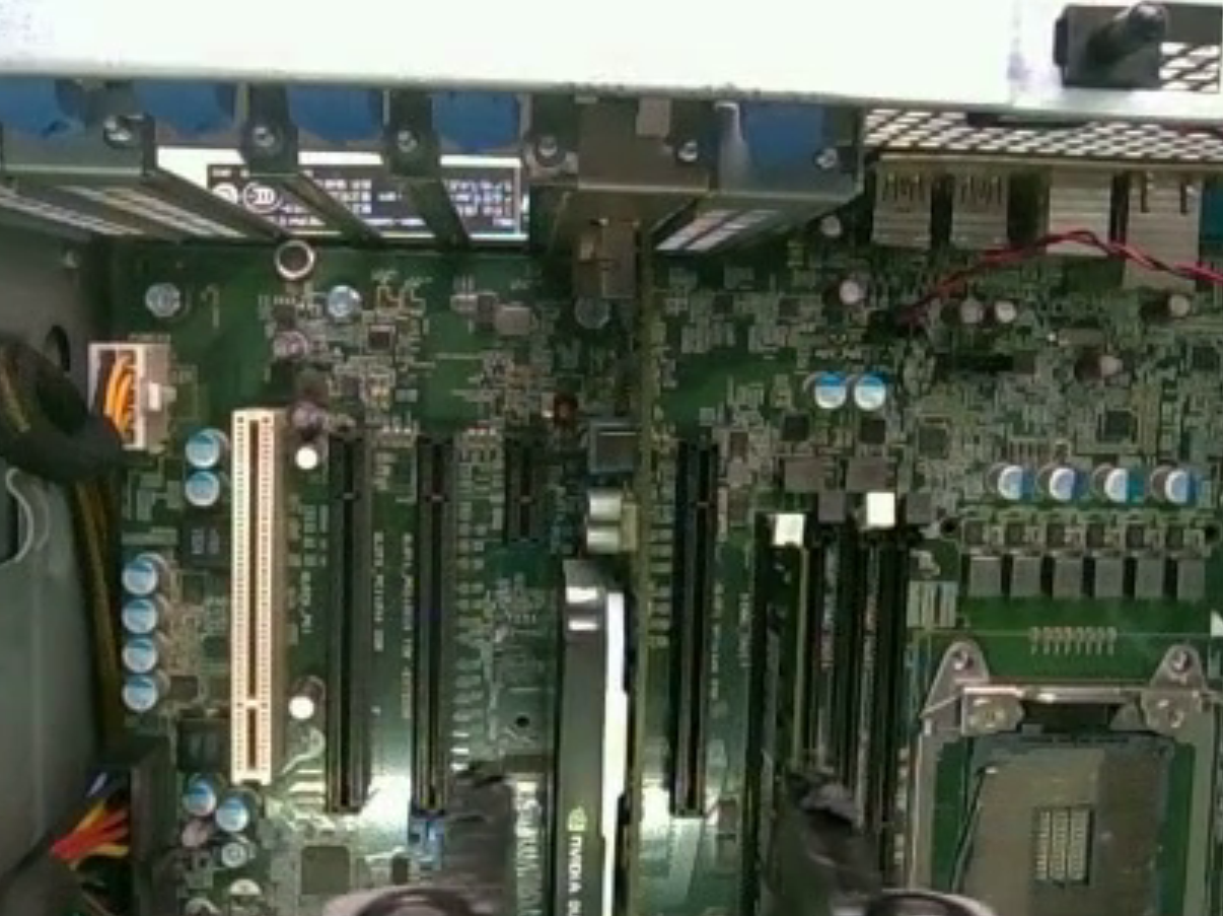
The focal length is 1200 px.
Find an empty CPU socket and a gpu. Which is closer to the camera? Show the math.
Empty CPU socket: at (1063, 817), depth: about 29.7 cm
Gpu: at (585, 765), depth: about 22.1 cm
Compare the depths: 22.1 < 29.7
Closer to the camera: gpu
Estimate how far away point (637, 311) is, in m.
0.281
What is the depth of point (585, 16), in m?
0.132
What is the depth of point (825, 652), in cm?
29.0
